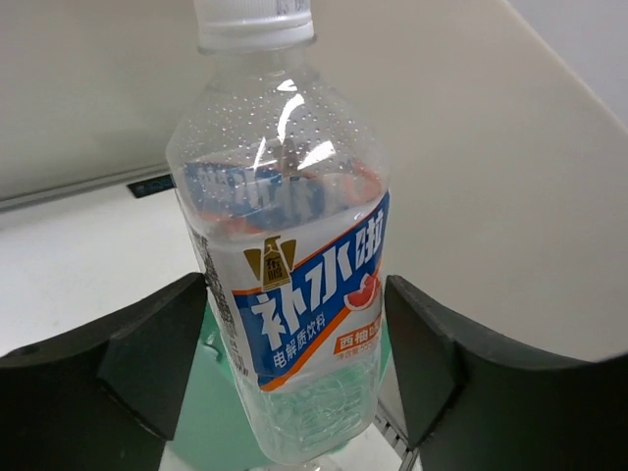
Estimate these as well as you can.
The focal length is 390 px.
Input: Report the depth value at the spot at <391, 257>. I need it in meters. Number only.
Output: 0.665
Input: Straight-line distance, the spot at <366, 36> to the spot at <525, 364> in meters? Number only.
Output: 0.591
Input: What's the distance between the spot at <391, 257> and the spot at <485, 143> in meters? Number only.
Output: 0.240
